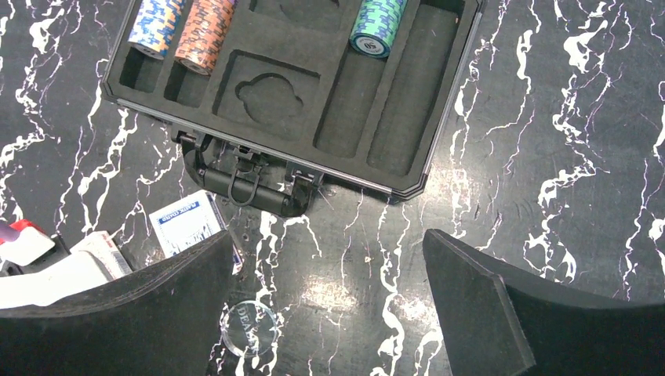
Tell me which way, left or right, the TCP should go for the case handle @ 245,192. left
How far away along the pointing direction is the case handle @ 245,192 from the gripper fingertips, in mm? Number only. 139
